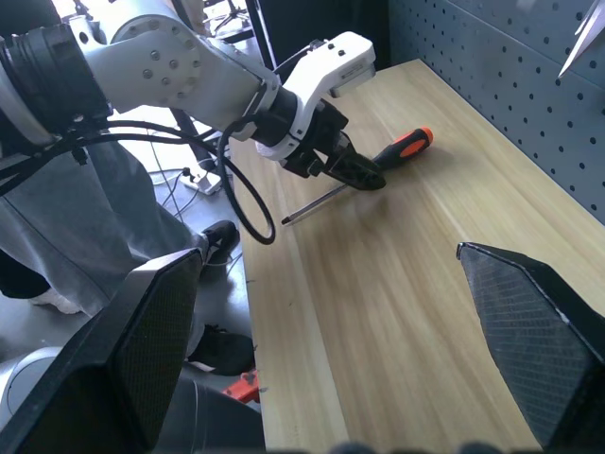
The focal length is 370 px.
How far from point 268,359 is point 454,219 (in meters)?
0.198

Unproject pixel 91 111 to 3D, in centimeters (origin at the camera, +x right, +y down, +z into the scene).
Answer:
(-13.1, -7.3, 23.8)

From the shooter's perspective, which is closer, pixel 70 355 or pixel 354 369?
pixel 70 355

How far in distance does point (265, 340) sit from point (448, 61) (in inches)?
15.83

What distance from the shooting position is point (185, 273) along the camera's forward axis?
9.3 cm

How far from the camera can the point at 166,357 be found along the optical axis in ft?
0.258

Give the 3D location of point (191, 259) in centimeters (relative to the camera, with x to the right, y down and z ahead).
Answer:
(-2.8, 0.9, 9.9)

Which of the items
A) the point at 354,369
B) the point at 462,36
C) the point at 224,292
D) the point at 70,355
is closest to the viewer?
the point at 70,355

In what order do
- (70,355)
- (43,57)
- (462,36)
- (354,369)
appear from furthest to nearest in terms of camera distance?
1. (462,36)
2. (354,369)
3. (43,57)
4. (70,355)

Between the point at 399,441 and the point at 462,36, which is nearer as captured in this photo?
the point at 399,441

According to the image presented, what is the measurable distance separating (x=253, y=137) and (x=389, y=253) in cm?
15.2

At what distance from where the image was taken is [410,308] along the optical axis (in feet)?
0.934

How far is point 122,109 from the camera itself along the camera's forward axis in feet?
0.804

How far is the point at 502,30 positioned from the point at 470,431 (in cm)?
33.9

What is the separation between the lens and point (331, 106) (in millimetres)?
320

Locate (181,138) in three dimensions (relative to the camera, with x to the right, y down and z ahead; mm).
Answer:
(-95, -72, 309)

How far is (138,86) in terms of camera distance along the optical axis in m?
0.238

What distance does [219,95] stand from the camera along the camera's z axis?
270 millimetres

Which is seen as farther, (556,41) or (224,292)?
(224,292)

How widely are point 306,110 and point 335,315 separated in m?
0.165

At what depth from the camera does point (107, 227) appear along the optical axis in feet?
2.458

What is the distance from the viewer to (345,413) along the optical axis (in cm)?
24.7

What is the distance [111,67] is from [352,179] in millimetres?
217
